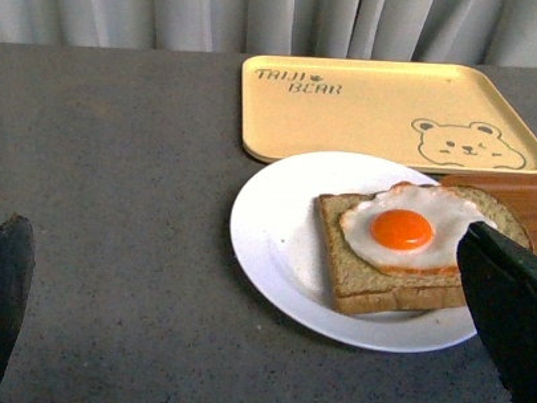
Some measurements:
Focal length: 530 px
Operator check: the egg slice at [407, 263] left or right of TCP? -> right
Operator check: the plate at [281, 256] left or right of TCP? -> right
The plate at [281, 256]: how far in front of the fingers, along the direction the hand points? (Unit: mm) -> around 225 millimetres
